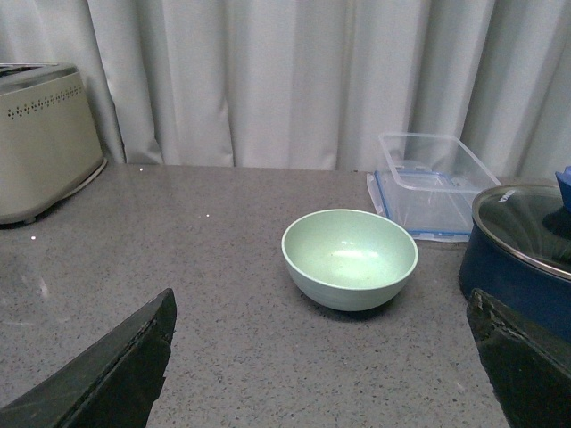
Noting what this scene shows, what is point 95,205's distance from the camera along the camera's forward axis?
1.854 feet

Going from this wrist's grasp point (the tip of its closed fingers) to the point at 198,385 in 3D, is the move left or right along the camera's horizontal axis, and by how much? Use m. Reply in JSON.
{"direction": "left", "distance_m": 0.079}

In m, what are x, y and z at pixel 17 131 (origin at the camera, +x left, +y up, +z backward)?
(0.356, 0.116, -0.467)

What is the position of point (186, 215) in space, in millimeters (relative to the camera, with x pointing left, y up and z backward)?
(150, 5, -533)

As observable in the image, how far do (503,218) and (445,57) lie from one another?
1.100 ft

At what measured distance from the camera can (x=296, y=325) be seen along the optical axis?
0.344m

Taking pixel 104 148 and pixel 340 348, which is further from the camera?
pixel 104 148

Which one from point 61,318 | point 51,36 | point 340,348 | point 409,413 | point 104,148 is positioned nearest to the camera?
point 409,413

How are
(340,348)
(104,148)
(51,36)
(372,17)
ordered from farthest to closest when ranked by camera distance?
(104,148) > (51,36) > (372,17) > (340,348)

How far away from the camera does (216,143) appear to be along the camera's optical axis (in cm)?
66.2

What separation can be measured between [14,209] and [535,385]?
1.928 ft

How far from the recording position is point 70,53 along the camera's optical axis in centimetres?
59.8

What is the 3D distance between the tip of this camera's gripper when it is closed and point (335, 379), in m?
0.224

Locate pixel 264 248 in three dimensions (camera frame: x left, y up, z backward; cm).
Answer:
(2.7, -3.8, -45.6)

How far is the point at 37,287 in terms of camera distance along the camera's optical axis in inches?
15.74

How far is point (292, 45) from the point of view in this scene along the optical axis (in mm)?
557

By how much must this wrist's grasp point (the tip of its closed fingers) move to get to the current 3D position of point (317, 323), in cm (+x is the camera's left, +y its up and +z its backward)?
(-2.3, -8.0, -24.6)

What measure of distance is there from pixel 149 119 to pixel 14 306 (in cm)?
39.2

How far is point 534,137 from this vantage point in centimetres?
63.6

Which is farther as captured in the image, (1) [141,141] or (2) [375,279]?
(1) [141,141]

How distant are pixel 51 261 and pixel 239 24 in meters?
0.439

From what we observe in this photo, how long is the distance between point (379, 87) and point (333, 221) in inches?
11.83

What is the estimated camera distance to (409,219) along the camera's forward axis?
467 mm

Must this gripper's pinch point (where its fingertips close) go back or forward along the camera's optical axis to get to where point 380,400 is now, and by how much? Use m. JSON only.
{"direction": "forward", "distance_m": 0.176}

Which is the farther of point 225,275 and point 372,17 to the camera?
point 372,17

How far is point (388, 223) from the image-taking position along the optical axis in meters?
0.399

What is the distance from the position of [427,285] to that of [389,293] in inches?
3.73
